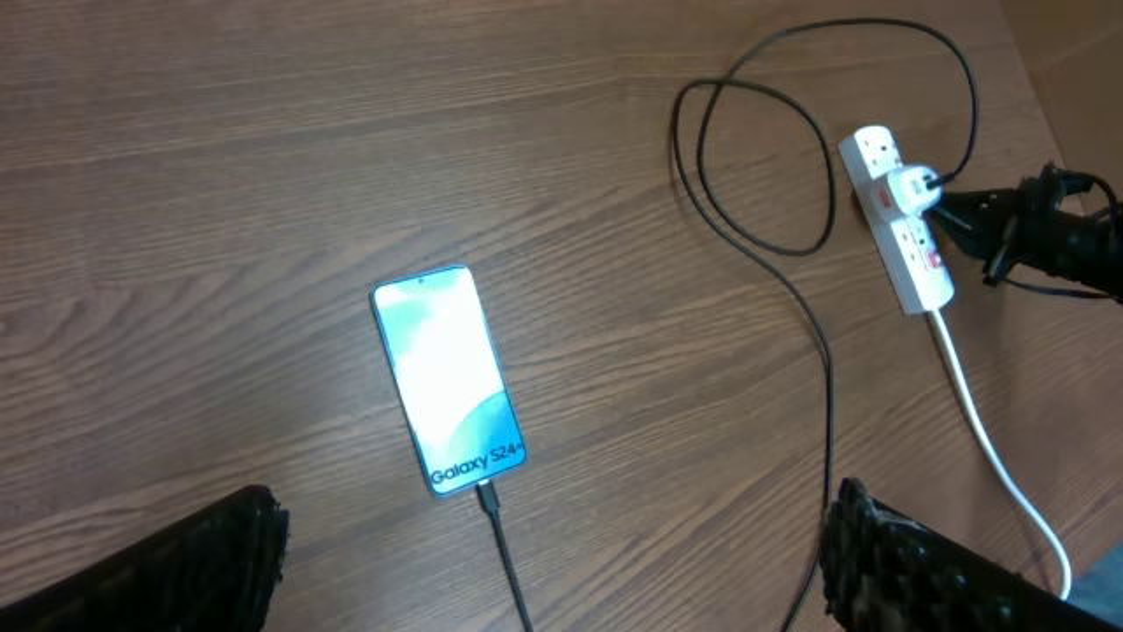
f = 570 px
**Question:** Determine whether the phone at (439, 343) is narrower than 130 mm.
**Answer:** Yep

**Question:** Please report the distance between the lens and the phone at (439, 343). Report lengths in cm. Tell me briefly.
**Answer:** The depth of the phone at (439, 343) is 42.0 cm.

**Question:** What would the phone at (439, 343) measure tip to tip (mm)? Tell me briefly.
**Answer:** In real life, the phone at (439, 343) is about 155 mm long.

